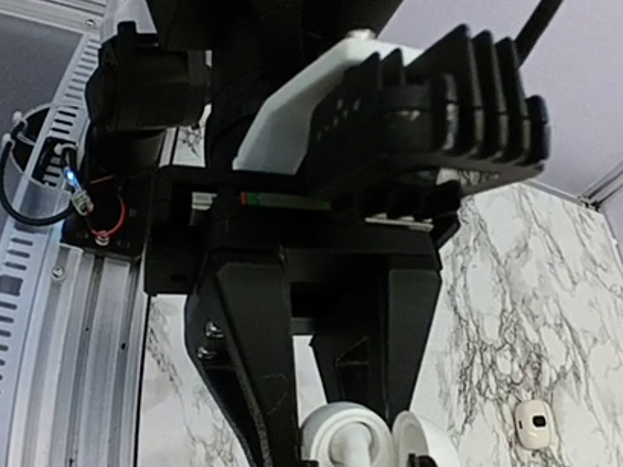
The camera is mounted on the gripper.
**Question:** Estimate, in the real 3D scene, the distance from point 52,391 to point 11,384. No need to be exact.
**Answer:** The vector from point 52,391 to point 11,384 has a length of 3 centimeters.

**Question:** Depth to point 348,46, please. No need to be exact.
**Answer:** The range from the camera to point 348,46 is 10 centimeters.

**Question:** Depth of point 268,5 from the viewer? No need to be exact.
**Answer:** The distance from the camera to point 268,5 is 17 centimeters.

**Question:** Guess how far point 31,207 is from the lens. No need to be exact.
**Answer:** Looking through the camera, point 31,207 is about 39 centimeters away.

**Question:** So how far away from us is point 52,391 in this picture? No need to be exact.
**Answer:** The z-distance from the camera to point 52,391 is 33 centimeters.

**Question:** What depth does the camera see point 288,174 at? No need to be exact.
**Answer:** From the viewpoint of this photo, point 288,174 is 15 centimeters away.

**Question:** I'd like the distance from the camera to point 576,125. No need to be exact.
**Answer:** Looking through the camera, point 576,125 is about 72 centimeters away.

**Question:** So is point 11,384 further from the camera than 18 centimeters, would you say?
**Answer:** Yes.

